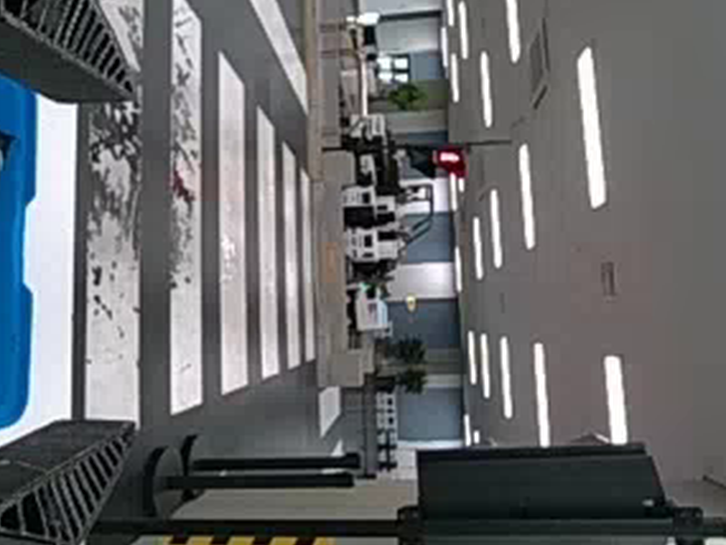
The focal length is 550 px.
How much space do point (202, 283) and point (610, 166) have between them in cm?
308.9

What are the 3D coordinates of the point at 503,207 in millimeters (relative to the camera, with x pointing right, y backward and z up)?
(2053, -8213, 962)

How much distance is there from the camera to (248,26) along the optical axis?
4339 mm

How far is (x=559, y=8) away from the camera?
16.905 feet

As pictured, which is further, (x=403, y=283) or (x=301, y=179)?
(x=403, y=283)

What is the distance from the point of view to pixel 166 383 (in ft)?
8.627

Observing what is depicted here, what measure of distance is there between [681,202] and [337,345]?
202.55 inches

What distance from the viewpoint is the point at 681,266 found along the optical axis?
126.67 inches

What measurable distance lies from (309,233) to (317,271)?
0.628 meters

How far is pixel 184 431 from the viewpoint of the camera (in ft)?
9.228

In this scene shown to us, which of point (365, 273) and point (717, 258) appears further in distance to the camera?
point (365, 273)

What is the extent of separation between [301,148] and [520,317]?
3.648 metres

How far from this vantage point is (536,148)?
6.312m

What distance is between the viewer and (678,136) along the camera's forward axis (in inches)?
124.85

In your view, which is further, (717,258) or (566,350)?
(566,350)

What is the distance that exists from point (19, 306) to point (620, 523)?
5.443ft

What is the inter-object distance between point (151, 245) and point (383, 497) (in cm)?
168.8

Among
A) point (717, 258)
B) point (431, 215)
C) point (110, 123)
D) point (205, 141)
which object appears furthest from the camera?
point (431, 215)

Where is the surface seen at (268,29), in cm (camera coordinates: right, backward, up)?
(-87.3, -499.2, 225.1)

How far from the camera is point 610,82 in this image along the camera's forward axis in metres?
4.112

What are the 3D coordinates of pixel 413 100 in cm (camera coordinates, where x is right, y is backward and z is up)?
(104.7, -1144.7, 358.5)

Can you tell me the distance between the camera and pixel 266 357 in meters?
4.444

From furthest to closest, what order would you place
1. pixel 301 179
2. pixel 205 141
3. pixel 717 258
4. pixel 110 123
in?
1. pixel 301 179
2. pixel 205 141
3. pixel 717 258
4. pixel 110 123
